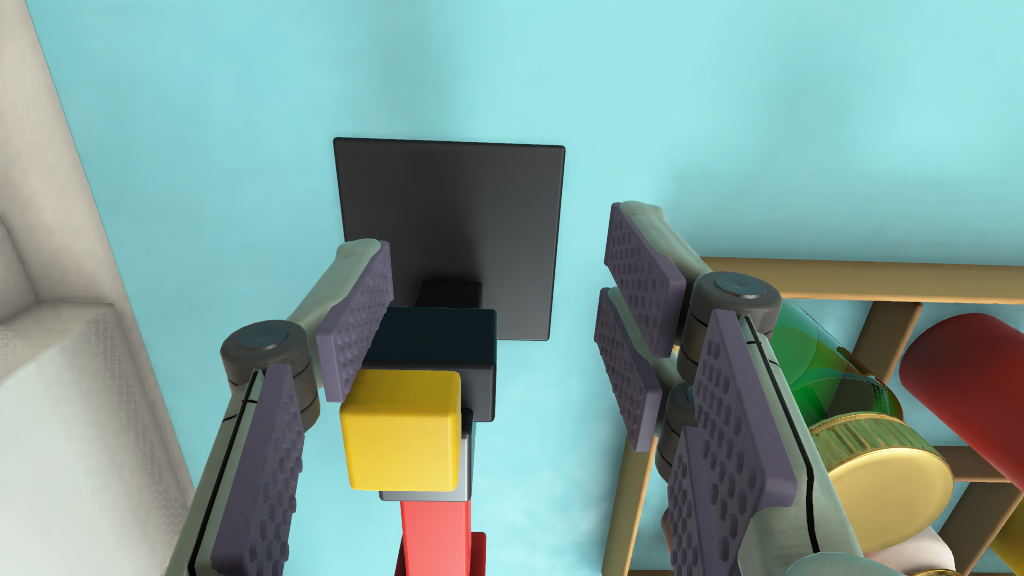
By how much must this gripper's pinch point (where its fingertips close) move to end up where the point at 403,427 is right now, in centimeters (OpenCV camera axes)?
(-2.0, 2.8, -1.9)

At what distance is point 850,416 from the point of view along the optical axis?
0.605ft

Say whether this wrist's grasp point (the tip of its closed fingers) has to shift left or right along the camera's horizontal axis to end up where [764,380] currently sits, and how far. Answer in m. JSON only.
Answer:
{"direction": "right", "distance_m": 0.038}

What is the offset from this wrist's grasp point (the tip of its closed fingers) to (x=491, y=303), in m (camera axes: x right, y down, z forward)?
(-0.006, 0.005, 0.119)

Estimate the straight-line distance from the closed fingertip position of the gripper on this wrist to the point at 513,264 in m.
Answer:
0.110

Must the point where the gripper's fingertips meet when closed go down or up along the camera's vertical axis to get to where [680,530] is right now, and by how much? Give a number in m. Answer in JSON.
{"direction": "down", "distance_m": 0.038}

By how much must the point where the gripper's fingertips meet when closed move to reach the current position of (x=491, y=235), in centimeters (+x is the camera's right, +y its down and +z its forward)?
(-0.6, -2.7, 10.2)

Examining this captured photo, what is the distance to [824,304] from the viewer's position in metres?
0.255

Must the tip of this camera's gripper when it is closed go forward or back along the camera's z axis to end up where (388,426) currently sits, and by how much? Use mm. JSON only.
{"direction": "back", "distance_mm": 19}

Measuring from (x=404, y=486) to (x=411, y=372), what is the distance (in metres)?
0.027

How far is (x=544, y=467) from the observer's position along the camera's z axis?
0.303 m

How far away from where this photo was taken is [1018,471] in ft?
0.694

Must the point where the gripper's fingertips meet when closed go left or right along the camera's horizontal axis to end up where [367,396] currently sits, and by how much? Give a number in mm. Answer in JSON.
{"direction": "left", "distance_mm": 29}

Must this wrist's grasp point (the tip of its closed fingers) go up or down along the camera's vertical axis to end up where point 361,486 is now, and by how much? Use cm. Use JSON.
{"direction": "down", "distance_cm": 4.4}

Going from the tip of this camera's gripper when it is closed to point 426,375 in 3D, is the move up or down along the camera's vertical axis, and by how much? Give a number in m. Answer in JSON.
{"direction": "down", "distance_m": 0.018}

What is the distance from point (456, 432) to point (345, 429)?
0.025m

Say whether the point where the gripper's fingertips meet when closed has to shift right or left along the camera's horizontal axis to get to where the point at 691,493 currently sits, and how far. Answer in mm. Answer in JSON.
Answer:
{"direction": "right", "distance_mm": 34}

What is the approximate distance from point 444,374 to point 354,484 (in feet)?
0.109

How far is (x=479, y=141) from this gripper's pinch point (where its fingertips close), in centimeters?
10.8

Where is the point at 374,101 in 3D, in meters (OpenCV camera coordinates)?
(-0.057, -0.077, 0.207)
